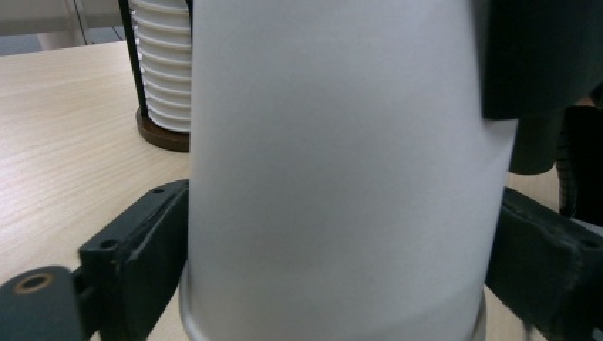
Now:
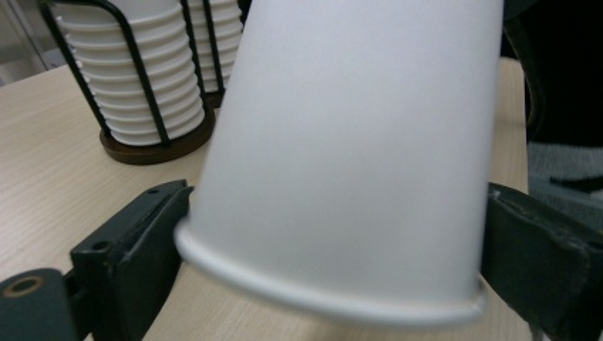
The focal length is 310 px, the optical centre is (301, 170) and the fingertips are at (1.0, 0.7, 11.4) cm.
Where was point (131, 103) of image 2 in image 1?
[179, 87]
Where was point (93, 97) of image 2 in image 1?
[141, 75]
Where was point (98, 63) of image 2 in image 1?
[157, 43]
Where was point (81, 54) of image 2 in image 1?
[142, 32]
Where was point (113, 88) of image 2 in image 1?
[164, 70]
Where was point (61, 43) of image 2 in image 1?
[126, 18]
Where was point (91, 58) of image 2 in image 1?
[151, 37]
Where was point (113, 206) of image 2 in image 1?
[137, 185]
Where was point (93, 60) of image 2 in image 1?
[152, 39]
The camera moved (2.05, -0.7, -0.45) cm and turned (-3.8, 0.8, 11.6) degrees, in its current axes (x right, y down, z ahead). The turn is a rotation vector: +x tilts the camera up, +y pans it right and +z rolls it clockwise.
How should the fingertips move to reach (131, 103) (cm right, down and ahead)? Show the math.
Same point in image 1: (179, 87)
Lens distortion: small
Without the rotation = (179, 87) rotated by (3.8, -0.8, -11.6) degrees = (155, 92)
Disparity in x = 155 - 131 = 24 px
Pixels from centre = 155 - 301 = -146 px
Depth = (focal length * move right - pixels from centre * move ahead) / disparity = (310 * 2.05 - (-146) * (-0.45)) / 24 = (635.5 - 65.7) / 24 = 569.8 / 24 = 23.7 cm
Right of the camera ~ -13.1 cm
Down from the camera ~ -5.3 cm
From the fingertips = (right, down, depth) - fingertips = (-13.1, -5.3, 23.7) - (1.0, 0.7, 11.4) = (-14.1, -6.0, 12.3) cm
Between the fingers? no
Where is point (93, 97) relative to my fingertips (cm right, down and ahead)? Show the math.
Same point in image 1: (141, 75)
Lens distortion: small
Without the rotation = (141, 75) rotated by (3.8, -0.8, -11.6) degrees = (114, 87)
Disparity in x = 114 - 93 = 21 px
Pixels from centre = 114 - 301 = -187 px
Depth = (focal length * move right - pixels from centre * move ahead) / disparity = (310 * 2.05 - (-187) * (-0.45)) / 21 = (635.5 - 84.15) / 21 = 551.35 / 21 = 26.3 cm
Right of the camera ~ -17.9 cm
Down from the camera ~ -6.3 cm
From the fingertips = (right, down, depth) - fingertips = (-17.9, -6.3, 26.3) - (1.0, 0.7, 11.4) = (-18.9, -7.0, 14.9) cm
Between the fingers? no
